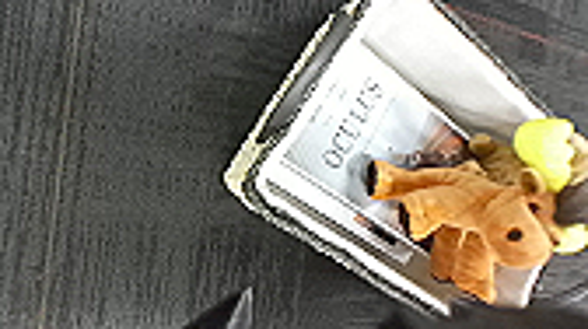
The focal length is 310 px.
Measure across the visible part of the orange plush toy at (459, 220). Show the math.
Real size ≈ 12.5 cm
Edge pixels: (455, 279), (463, 171)
Size in pixels = √((463 − 455)² + (279 − 171)²) = 108 px
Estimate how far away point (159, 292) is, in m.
0.428
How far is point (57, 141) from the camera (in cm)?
38.0
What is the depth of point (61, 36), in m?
0.374
